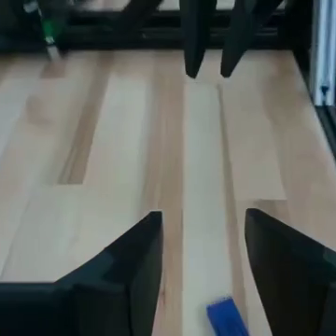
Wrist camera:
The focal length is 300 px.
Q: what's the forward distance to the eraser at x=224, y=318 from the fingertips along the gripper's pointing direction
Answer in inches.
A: 2
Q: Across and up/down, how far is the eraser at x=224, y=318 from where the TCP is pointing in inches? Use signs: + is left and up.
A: -1, -4
